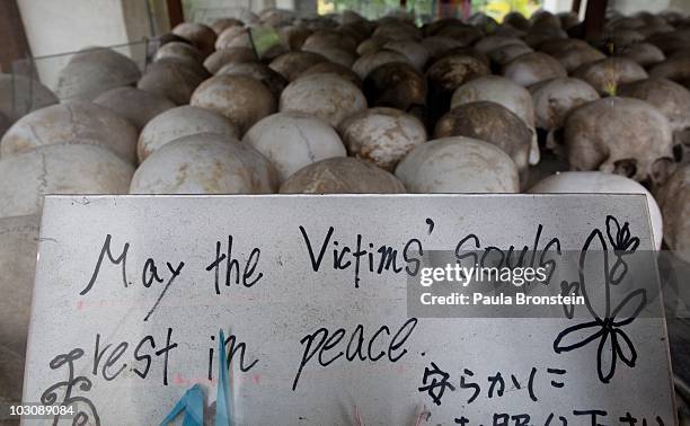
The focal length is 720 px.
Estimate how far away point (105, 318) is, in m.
0.460
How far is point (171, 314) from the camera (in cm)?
46.2
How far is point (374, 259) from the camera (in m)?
0.464
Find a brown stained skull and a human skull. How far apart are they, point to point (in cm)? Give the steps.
Brown stained skull: pixel (342, 178), depth ≈ 71.3 cm
Human skull: pixel (204, 168), depth ≈ 73.8 cm
Offset across the image ≈ 14.2 cm
Depth offset = 73.8 − 71.3 = 2.5 cm
Straight-line distance = √(offset across the image² + depth offset²) = √(14.2² + 2.5²) = 14.4 cm
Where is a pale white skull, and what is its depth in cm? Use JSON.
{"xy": [601, 188], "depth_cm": 79.2}
